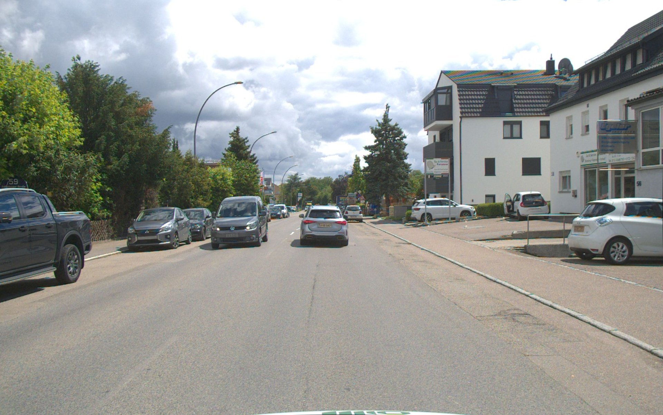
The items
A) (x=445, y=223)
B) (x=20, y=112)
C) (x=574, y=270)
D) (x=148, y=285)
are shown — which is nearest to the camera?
(x=148, y=285)

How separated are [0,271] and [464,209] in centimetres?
3153

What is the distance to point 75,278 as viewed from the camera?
37.3ft

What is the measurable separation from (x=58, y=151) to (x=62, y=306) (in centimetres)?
1184

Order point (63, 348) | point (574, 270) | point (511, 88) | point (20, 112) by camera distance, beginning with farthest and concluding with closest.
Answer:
point (511, 88), point (20, 112), point (574, 270), point (63, 348)

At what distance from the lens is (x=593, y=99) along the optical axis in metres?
32.6

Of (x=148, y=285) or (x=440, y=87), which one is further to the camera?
(x=440, y=87)

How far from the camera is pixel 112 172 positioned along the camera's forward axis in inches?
928

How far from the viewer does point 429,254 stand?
17693 millimetres

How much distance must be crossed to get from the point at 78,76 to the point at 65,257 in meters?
16.0

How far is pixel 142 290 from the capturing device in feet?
32.9

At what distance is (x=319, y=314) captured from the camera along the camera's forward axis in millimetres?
7912

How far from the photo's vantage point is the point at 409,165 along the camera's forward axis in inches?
2620

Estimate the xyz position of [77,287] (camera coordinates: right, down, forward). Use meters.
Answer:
(-4.96, 1.52, 10.65)

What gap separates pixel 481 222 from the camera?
32.7 metres

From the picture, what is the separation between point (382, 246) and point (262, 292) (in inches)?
441

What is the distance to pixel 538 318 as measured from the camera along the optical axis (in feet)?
25.0

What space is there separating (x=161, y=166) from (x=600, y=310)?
2214 centimetres

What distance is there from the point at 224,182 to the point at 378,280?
3898cm

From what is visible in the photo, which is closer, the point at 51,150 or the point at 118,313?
the point at 118,313

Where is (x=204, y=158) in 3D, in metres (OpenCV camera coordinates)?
(-9.71, -3.14, 40.76)

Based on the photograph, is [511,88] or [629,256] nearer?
[629,256]

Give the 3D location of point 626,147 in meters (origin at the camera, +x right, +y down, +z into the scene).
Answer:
(9.93, -1.84, 19.12)
